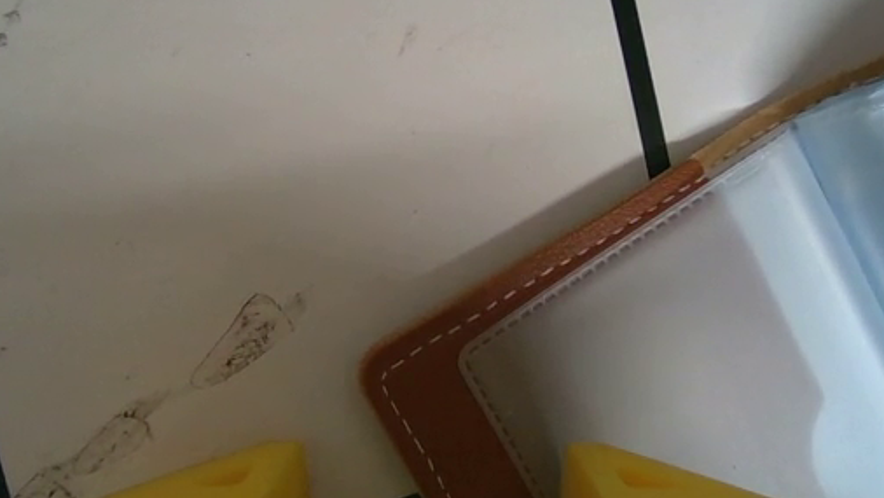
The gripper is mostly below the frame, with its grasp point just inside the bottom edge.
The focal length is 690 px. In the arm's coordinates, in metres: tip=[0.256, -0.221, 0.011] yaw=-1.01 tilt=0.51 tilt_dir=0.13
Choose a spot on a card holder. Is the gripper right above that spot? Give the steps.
Card holder: at (439, 411)
Going straight down, the gripper lands at: (429, 466)
Gap right in the picture ≈ 0.002 m
Gap up in the picture ≈ 0.007 m
Picture right, in the arm's axes = (cos(yaw), sin(yaw)) = (cos(-1.01), sin(-1.01)) = (0.532, -0.847)
Picture up, in the arm's axes = (-sin(yaw), cos(yaw)) = (0.847, 0.532)
Move = gap right × picture right + gap up × picture up = 0.002 × (0.532, -0.847) + 0.007 × (0.847, 0.532) = (0.007, 0.002) m
Goal = tip + move = (0.256, -0.221) + (0.007, 0.002) = (0.263, -0.219) m
Distance to move = √(0.007² + 0.002²) = 0.007 m
Lined up (within 0.02 m)? 0.007 < 0.02, so yes
